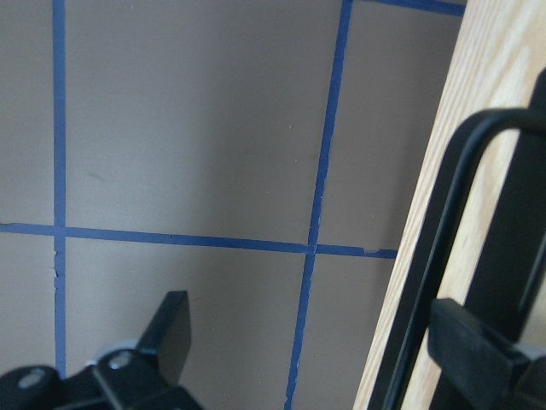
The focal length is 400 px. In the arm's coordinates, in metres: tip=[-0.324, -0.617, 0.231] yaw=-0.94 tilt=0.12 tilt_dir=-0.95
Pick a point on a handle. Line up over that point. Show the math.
Handle: at (443, 222)
Going straight down, the gripper lands at: (267, 195)
Error right in the picture ≈ 0.041 m
Error up in the picture ≈ 0.036 m (as if seen from straight overhead; perspective puts the point's pixel below the landing spot)
Picture right, in the arm's axes = (cos(yaw), sin(yaw)) = (cos(-0.94), sin(-0.94)) = (0.590, -0.808)
Picture up, in the arm's axes = (-sin(yaw), cos(yaw)) = (0.808, 0.590)
Move = error right × picture right + error up × picture up = 0.041 × (0.590, -0.808) + 0.036 × (0.808, 0.590) = (0.053, -0.012) m
Target = tip + move = (-0.324, -0.617) + (0.053, -0.012) = (-0.271, -0.629) m
Length of the move = √(0.053² + (-0.012)²) = 0.054 m
Lined up to begin with (within 0.02 m)? 0.054 ≥ 0.02, so no
